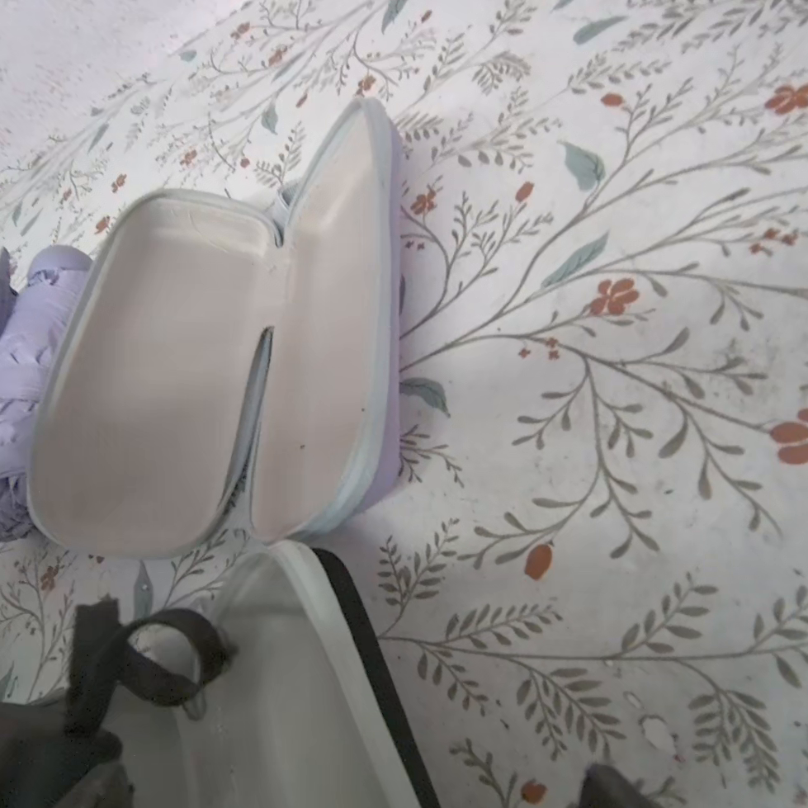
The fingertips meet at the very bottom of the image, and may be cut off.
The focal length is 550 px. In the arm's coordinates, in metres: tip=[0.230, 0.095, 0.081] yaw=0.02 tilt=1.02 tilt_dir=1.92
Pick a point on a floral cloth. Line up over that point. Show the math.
Floral cloth: pixel (754, 547)
Where the gripper would land: (483, 797)
Error right in the picture ≈ 0.080 m
Error up in the picture ≈ 0.057 m
Picture right, in the arm's axes = (cos(yaw), sin(yaw)) = (cos(0.02), sin(0.02)) = (1.000, 0.020)
Picture up, in the arm's axes = (-sin(yaw), cos(yaw)) = (-0.020, 1.000)
Move = error right × picture right + error up × picture up = 0.080 × (1.000, 0.020) + 0.057 × (-0.020, 1.000) = (0.079, 0.059) m
Goal = tip + move = (0.230, 0.095) + (0.079, 0.059) = (0.309, 0.154) m
Distance to move = √(0.079² + 0.059²) = 0.099 m
Lined up before the move (within 0.02 m)? 0.099 ≥ 0.02, so no
